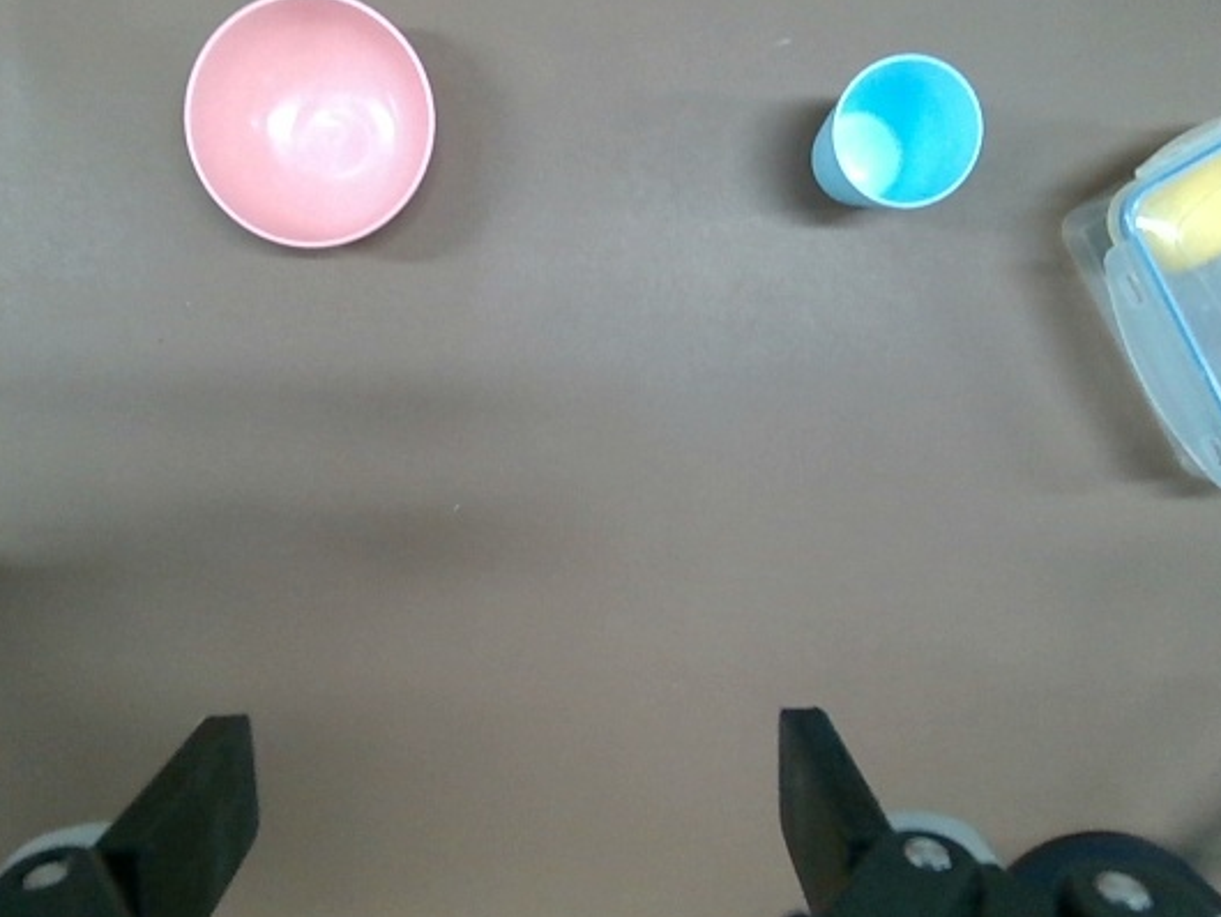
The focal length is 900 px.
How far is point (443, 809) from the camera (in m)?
0.568
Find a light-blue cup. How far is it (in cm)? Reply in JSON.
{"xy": [899, 146], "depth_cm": 52.2}
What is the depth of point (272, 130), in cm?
51.0
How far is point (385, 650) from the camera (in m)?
0.557
